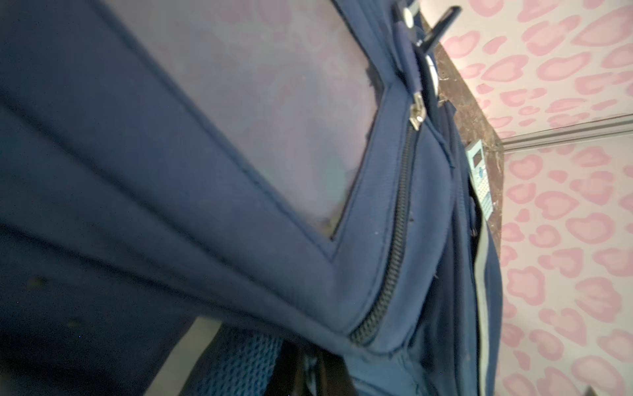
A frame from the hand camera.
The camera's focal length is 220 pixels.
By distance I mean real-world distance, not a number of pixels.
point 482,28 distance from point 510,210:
19.9 in.
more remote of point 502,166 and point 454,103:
Point 502,166.
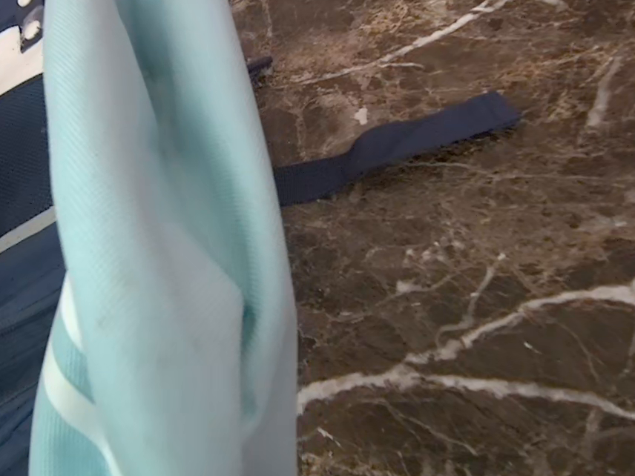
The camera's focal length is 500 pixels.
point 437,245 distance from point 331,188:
2.5 in.
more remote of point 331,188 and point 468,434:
Point 331,188.
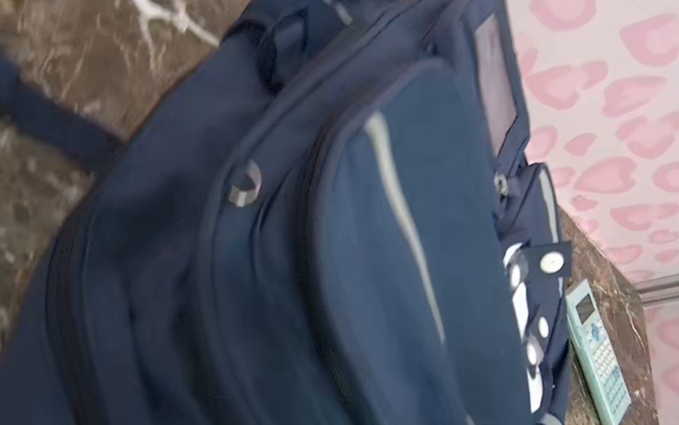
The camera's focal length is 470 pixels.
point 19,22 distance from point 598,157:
26.3 in.
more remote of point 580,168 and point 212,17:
Point 580,168.
